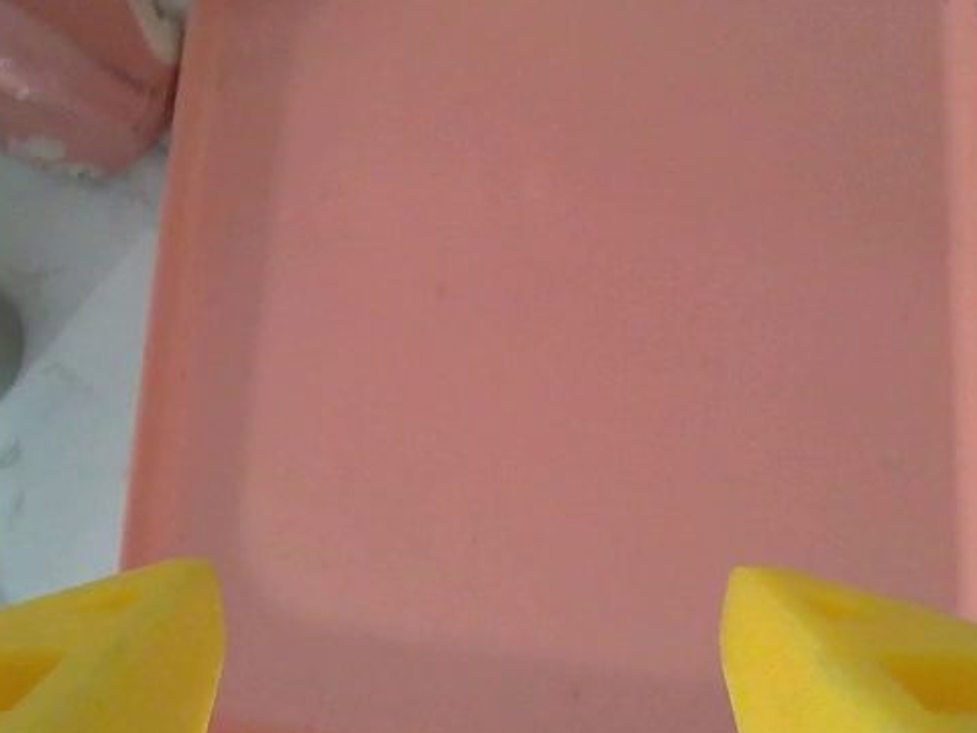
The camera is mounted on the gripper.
(1) Are you pointing at the bare salmon-pink tray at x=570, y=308 closely enough that the miss is under 3 cm? (yes/no)
Solution: no
(2) I need the approach-axis distance from the fingertips to the bare salmon-pink tray. (in cm) Round it.
Solution: The gripper's remaining advance to be level with the bare salmon-pink tray is 16 cm.
